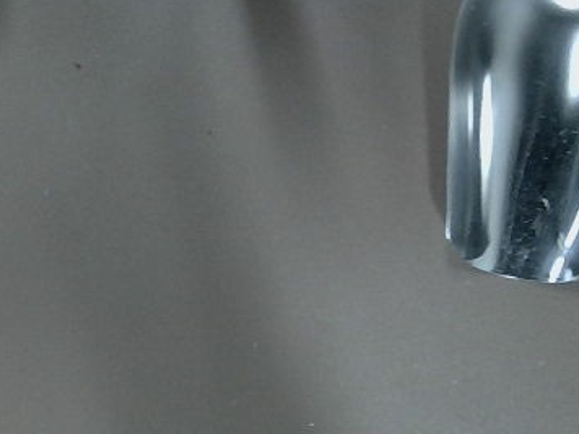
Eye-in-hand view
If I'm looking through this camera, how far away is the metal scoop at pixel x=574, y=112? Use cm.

approx. 30.0 cm

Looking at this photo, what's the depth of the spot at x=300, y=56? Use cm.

approx. 33.2 cm

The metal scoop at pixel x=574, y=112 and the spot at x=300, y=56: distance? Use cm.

approx. 11.9 cm

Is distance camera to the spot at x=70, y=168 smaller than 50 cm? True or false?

true

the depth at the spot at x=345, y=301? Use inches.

approx. 13.3 in

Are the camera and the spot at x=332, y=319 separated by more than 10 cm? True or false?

true

